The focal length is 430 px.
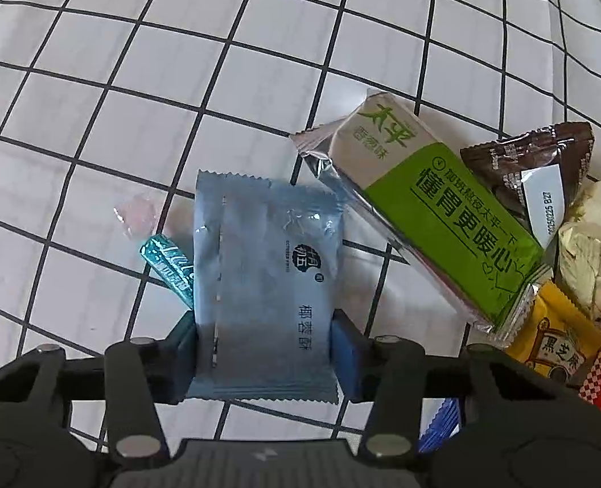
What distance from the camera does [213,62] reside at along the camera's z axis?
0.18 m

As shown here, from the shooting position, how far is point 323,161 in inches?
6.36

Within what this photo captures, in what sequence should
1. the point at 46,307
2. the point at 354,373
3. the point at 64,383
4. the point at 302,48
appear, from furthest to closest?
the point at 302,48 > the point at 46,307 > the point at 354,373 > the point at 64,383

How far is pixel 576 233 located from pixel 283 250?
11.9cm

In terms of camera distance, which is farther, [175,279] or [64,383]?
[175,279]

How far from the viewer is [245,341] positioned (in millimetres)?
134

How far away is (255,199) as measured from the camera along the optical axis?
144 millimetres

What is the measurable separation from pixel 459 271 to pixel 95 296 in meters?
0.15

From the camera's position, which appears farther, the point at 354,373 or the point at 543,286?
the point at 543,286

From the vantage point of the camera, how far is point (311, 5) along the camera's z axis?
187 mm

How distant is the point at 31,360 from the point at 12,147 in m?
0.13

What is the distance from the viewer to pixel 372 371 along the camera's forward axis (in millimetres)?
104

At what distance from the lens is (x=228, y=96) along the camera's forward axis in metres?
0.18

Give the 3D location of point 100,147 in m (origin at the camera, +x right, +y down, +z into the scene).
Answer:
(-0.086, -0.041, 0.167)

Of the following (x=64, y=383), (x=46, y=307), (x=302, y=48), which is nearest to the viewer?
(x=64, y=383)

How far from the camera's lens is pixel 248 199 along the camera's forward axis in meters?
0.14

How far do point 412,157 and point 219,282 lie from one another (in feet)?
0.29

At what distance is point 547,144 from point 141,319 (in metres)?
0.18

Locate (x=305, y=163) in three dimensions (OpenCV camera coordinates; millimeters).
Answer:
(2, -34, 178)

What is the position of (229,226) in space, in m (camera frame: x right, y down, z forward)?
(-0.024, -0.006, 0.140)

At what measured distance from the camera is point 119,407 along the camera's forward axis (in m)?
0.07

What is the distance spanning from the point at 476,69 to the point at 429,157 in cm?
7.5

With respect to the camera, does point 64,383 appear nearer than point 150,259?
Yes
